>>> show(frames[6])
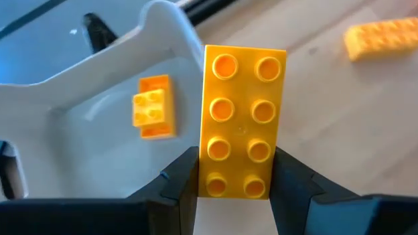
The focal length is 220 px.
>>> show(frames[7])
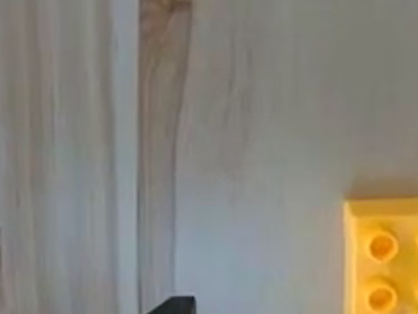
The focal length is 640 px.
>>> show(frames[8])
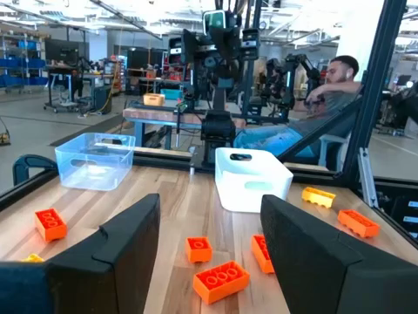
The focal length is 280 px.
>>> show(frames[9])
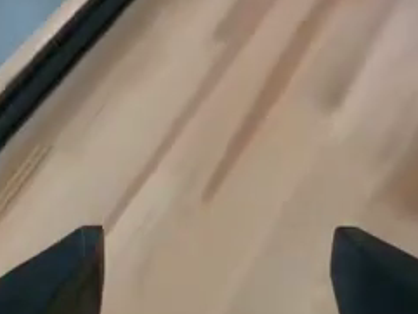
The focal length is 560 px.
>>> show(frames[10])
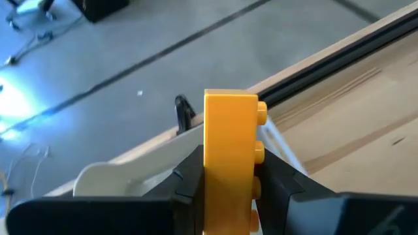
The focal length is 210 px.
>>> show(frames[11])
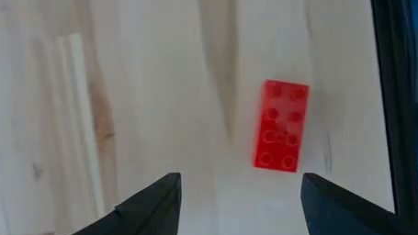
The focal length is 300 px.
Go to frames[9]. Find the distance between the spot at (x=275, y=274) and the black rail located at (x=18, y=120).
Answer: Roughly 206 mm
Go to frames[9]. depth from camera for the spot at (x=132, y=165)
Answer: Roughly 390 mm
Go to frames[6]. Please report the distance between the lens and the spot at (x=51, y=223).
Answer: Roughly 36 mm
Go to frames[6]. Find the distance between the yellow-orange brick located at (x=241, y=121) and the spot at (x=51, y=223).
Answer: Roughly 66 mm
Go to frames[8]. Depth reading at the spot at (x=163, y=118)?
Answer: Roughly 1892 mm
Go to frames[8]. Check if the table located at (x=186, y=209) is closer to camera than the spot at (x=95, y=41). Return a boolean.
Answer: True
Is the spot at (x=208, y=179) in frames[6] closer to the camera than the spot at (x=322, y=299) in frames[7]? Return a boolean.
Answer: True
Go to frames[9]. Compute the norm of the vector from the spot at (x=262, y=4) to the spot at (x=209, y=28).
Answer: Roughly 54 mm
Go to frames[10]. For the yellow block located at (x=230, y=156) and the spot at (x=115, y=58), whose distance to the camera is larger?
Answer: The spot at (x=115, y=58)
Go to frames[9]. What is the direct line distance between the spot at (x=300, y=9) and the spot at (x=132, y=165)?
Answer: Roughly 200 mm
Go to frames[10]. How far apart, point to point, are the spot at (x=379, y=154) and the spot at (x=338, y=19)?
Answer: Roughly 1553 mm
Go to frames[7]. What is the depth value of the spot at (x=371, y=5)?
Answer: Roughly 190 mm
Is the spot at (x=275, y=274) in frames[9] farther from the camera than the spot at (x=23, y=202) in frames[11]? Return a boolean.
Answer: True
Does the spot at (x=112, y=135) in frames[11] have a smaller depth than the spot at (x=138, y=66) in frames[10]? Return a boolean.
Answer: True
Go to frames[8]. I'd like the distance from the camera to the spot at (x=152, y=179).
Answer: Roughly 695 mm
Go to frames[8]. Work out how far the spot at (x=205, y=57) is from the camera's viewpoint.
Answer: Roughly 589 mm
